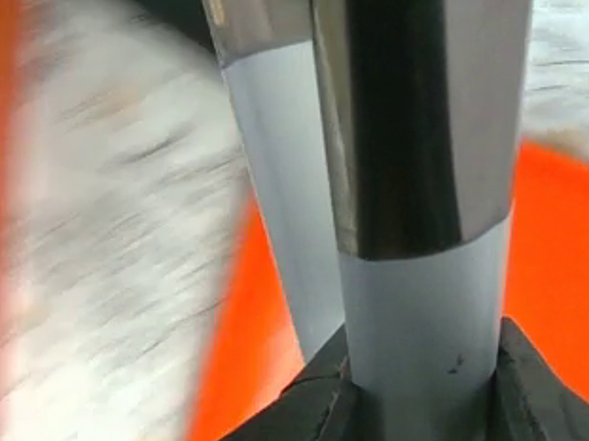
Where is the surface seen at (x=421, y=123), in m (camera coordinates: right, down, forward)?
(0.013, -0.010, 0.082)

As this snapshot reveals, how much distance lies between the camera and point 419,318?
10.1cm

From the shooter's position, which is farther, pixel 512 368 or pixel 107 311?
pixel 107 311

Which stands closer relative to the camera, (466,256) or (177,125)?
(466,256)

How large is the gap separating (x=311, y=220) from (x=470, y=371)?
5.5 cm

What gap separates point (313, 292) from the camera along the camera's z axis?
0.166 metres

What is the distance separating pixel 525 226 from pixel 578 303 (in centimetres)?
4.6

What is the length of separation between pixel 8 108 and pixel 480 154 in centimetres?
25.3

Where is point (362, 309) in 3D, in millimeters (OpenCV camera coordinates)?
(9, 11, 103)

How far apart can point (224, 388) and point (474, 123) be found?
0.927 feet

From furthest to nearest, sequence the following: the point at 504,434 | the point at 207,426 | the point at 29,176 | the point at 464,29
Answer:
the point at 207,426 > the point at 29,176 > the point at 504,434 > the point at 464,29

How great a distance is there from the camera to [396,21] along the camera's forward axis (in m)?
0.075

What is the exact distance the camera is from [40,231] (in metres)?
0.333

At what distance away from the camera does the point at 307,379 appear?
0.113m

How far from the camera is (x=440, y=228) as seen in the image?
92mm

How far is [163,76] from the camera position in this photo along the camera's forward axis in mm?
326

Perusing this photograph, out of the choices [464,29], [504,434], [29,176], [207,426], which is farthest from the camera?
[207,426]

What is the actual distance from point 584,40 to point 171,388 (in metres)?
0.228

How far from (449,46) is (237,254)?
0.880 ft

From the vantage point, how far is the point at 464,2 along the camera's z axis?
0.075 meters

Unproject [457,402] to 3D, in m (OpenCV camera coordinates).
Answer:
(0.023, 0.026, 0.113)

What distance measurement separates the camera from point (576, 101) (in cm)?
34.2

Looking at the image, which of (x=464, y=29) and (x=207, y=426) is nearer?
(x=464, y=29)
